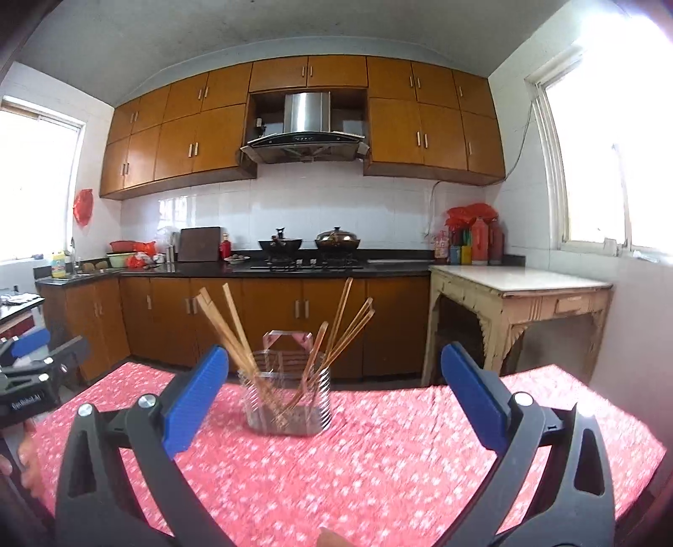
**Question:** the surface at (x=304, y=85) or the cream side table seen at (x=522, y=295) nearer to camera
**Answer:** Going with the cream side table seen at (x=522, y=295).

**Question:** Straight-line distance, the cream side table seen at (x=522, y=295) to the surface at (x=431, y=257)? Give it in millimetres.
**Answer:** That's roughly 1337 mm.

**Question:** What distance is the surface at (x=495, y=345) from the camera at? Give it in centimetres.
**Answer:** Estimated at 71.5 cm.

